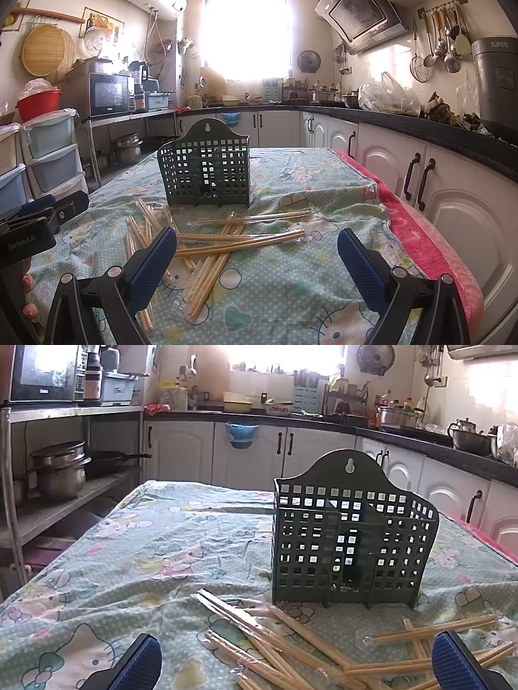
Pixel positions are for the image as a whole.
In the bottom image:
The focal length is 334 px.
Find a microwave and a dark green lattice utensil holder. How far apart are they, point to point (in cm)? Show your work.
Microwave: pixel (38, 360), depth ≈ 66.1 cm
Dark green lattice utensil holder: pixel (351, 542), depth ≈ 35.5 cm
Gap across the image ≈ 99.5 cm
Depth gap = 66.1 - 35.5 = 30.6 cm
Total distance = √(gap across the image² + depth gap²) = √(99.5² + 30.6²) = 104.1 cm
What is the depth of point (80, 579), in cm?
33.9
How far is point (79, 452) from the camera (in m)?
1.041
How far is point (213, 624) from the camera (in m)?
0.305
